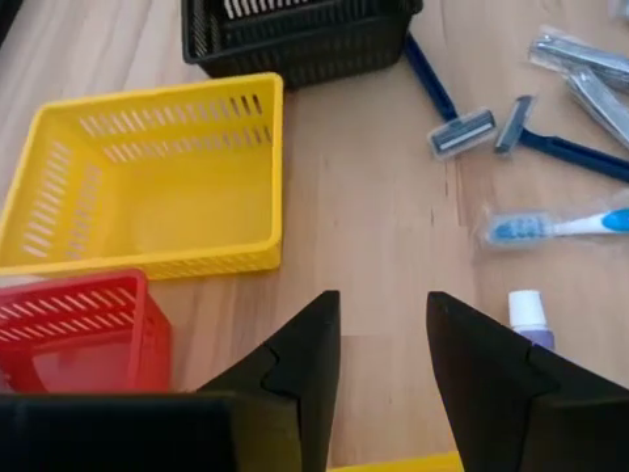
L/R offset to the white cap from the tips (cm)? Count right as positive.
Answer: 8
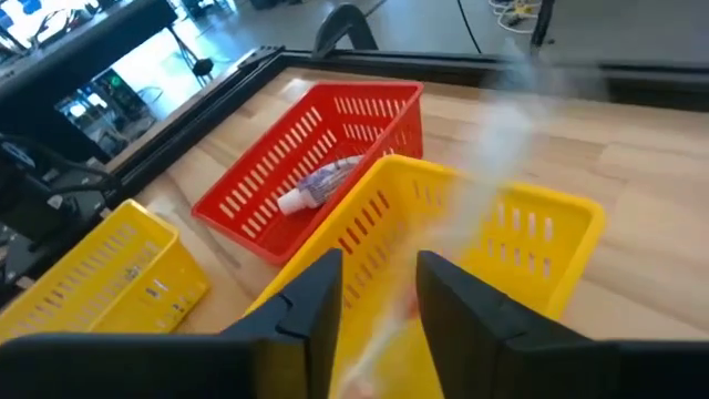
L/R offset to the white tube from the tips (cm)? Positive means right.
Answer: -4
